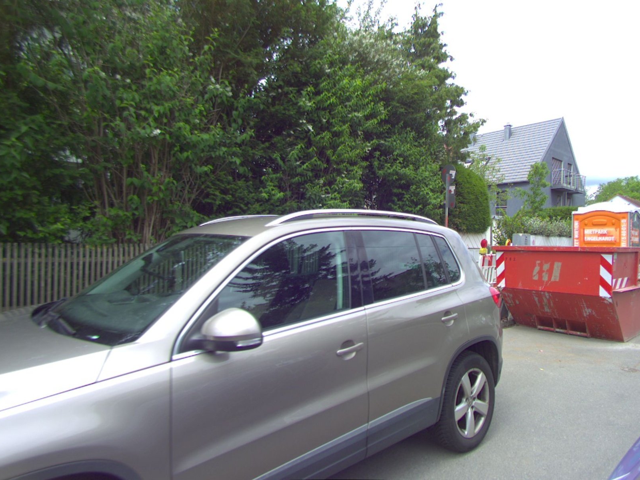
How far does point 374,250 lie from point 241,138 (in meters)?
4.07

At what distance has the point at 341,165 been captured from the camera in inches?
267

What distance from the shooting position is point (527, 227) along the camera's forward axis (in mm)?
12025

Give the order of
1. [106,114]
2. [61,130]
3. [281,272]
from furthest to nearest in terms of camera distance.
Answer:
[61,130], [106,114], [281,272]

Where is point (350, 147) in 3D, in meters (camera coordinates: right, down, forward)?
(0.53, -1.56, 6.95)

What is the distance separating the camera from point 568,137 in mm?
31710

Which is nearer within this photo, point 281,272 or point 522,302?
point 281,272

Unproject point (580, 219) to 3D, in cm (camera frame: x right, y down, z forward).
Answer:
(590, -45, 872)

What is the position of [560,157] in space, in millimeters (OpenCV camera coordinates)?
(19374, -6404, 31061)

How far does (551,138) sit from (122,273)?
3432 centimetres

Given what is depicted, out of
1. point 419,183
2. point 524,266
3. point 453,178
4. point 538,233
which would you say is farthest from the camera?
point 538,233

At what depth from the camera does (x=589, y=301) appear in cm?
572

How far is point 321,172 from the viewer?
6.93 metres

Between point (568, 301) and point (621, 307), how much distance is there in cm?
67

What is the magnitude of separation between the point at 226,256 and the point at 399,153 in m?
6.59

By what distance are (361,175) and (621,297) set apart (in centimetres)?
443

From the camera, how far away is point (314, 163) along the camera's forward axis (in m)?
6.87

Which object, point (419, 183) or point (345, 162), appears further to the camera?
point (419, 183)

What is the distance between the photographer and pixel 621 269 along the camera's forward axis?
5.48 metres

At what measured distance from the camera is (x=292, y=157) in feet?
19.9

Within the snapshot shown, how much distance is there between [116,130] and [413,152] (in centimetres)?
529

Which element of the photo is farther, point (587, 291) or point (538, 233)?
point (538, 233)

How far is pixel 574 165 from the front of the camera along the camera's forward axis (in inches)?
1293
